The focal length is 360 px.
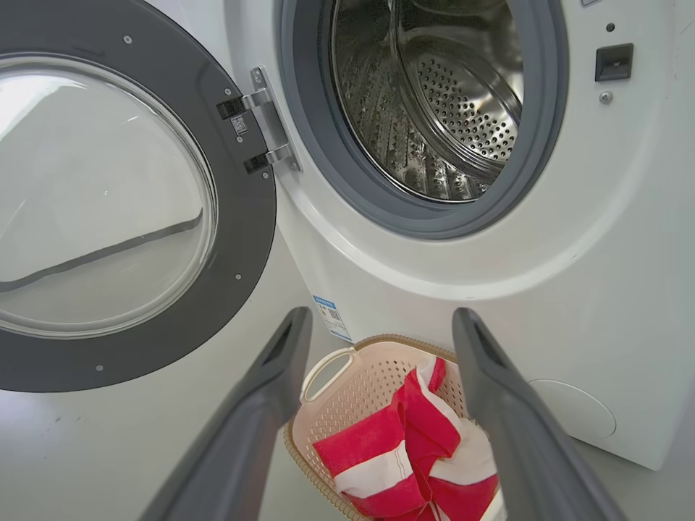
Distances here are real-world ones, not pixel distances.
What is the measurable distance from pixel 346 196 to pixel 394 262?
0.120m

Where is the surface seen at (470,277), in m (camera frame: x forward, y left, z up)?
(0.444, -0.157, -0.022)

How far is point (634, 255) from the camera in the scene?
0.281 metres

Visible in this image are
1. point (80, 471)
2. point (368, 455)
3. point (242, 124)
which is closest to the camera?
point (368, 455)

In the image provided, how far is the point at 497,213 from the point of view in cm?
37.0

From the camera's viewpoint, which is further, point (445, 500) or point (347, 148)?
point (347, 148)

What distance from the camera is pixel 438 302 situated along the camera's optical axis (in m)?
0.483

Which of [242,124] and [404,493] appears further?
[242,124]

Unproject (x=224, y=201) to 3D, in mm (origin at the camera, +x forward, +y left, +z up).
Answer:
(514, 171, 81)

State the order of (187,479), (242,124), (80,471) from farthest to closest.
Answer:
(80,471), (242,124), (187,479)

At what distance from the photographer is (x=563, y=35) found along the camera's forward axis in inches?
10.19

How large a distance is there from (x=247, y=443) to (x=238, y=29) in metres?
0.546

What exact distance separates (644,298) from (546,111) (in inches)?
7.27

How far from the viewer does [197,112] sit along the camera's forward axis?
18.57 inches

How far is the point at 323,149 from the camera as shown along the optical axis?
1.691ft

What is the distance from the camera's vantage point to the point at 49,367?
44.5 centimetres

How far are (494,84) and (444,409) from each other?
58.4 centimetres

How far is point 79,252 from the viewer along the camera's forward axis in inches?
17.28

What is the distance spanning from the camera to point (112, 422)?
0.839m

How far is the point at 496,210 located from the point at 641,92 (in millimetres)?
153

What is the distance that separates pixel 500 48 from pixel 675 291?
0.529 meters

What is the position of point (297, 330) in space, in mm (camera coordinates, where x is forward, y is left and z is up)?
(97, 14, -19)

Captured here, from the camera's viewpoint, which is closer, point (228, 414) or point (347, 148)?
point (228, 414)
